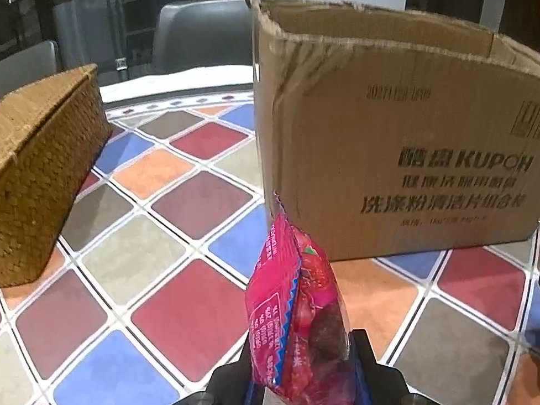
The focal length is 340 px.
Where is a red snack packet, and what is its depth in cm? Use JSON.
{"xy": [299, 349], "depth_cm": 8.2}
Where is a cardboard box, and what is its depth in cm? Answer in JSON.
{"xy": [407, 131], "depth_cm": 15.9}
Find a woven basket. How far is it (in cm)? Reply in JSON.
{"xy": [23, 161], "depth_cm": 18.4}
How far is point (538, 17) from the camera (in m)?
1.589
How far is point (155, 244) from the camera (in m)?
0.240
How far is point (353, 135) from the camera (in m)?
0.156
